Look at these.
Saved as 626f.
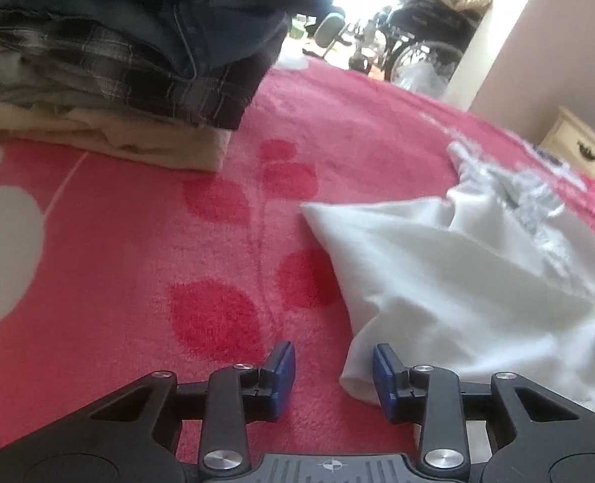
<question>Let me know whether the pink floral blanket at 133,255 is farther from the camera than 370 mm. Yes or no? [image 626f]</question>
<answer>No</answer>
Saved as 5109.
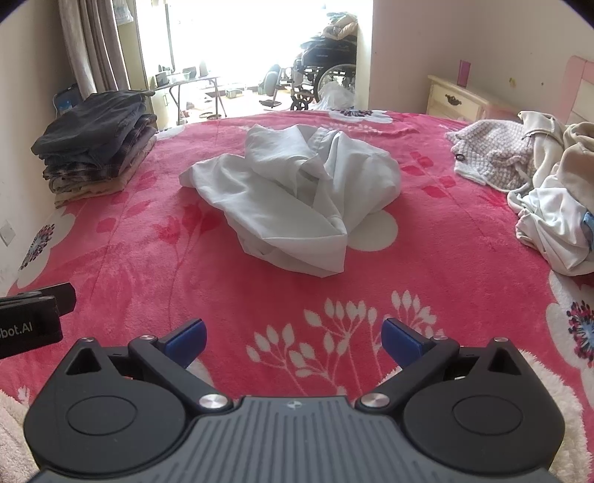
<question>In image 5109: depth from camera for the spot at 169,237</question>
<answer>Roughly 377 mm</answer>
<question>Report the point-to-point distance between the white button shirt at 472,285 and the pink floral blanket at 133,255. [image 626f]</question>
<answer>Roughly 195 mm</answer>
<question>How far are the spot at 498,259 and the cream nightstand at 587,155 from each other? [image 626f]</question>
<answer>Roughly 1424 mm</answer>
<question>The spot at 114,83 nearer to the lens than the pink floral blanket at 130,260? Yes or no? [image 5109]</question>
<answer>No</answer>
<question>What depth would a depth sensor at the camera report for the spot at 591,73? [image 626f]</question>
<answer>Roughly 1200 mm</answer>
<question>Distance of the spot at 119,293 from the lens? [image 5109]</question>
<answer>Roughly 304 mm</answer>
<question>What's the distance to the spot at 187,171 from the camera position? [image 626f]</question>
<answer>Roughly 250 mm</answer>
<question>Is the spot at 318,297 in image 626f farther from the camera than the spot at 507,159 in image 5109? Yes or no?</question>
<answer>No</answer>
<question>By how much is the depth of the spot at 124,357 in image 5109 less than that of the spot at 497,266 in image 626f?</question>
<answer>144 mm</answer>
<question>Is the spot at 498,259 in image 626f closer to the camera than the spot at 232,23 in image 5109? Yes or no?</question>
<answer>Yes</answer>
